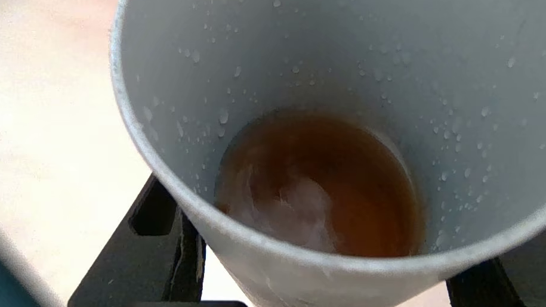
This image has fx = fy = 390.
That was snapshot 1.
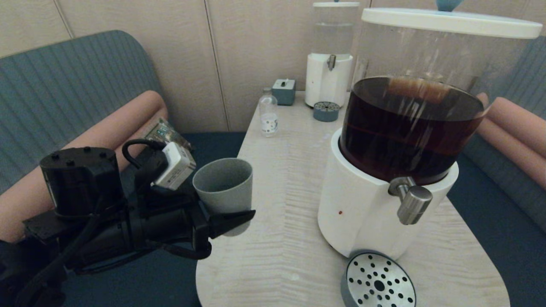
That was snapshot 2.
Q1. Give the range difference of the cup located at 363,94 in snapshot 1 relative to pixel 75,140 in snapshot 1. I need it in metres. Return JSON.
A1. {"result_m": -0.264}

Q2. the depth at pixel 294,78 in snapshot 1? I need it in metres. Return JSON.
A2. {"result_m": 0.109}

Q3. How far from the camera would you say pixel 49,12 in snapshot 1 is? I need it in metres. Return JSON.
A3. {"result_m": 0.481}

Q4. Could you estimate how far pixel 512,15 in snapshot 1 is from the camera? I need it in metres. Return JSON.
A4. {"result_m": 0.067}

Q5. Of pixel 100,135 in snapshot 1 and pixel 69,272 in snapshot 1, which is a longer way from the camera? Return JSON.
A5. {"result": "pixel 100,135 in snapshot 1"}

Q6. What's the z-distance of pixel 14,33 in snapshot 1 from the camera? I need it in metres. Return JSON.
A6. {"result_m": 0.462}

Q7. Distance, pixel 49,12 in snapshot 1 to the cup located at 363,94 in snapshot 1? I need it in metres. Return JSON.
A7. {"result_m": 0.509}

